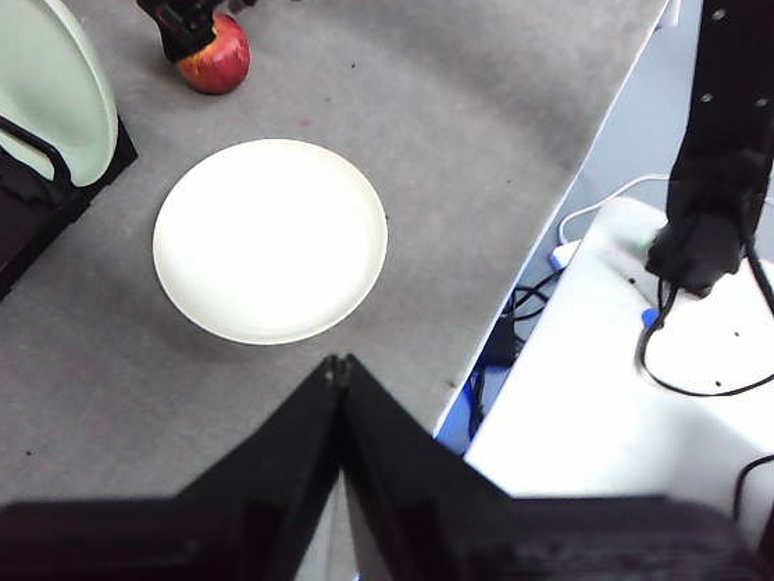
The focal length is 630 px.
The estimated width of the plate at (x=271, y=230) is 0.204 m.
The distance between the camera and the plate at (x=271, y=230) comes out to 0.564 m.
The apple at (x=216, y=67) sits 0.597 m from the camera.
